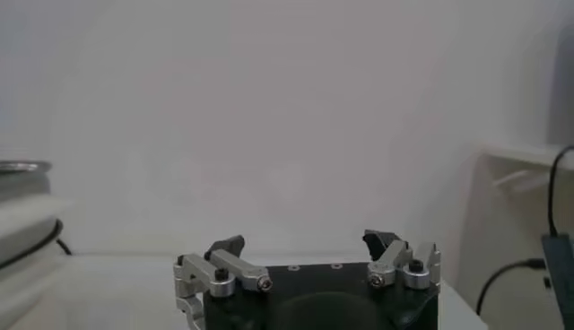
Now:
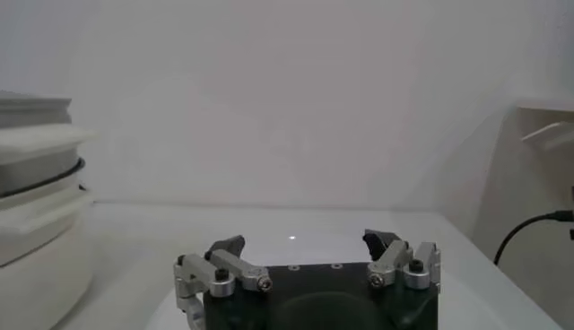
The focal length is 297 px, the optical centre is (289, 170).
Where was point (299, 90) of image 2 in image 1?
[280, 141]
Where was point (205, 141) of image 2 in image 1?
[189, 191]
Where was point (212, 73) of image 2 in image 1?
[195, 125]
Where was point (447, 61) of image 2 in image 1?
[420, 113]
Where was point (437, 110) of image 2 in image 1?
[413, 158]
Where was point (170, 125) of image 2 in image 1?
[153, 175]
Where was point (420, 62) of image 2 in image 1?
[394, 114]
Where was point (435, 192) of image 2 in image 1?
[416, 236]
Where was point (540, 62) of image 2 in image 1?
[503, 114]
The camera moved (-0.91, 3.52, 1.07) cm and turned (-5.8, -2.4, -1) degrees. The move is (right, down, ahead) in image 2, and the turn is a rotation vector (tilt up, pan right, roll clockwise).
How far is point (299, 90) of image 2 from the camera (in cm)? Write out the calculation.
In image 1: (280, 141)
Lens distortion: small
Without the rotation = (280, 141) rotated by (5.8, 2.4, 1) degrees = (293, 110)
Shift in y = 110 − 90 = 20 px
Pixels from centre = 110 − 170 = -60 px
Depth = (focal length × move down − pixels from centre × move ahead) / shift = (297 × 3.52 − (-60) × 1.07) / 20 = (1045.44 − (-64.2)) / 20 = 1109.64 / 20 = 55.5 cm
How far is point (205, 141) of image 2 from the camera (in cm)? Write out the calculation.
In image 1: (189, 191)
Lens distortion: small
Without the rotation = (189, 191) rotated by (5.8, 2.4, 1) degrees = (203, 159)
Shift in y = 159 − 141 = 18 px
Pixels from centre = 159 − 170 = -11 px
Depth = (focal length × move down − pixels from centre × move ahead) / shift = (297 × 3.52 − (-11) × 1.07) / 18 = (1045.44 − (-11.77)) / 18 = 1057.21 / 18 = 58.7 cm
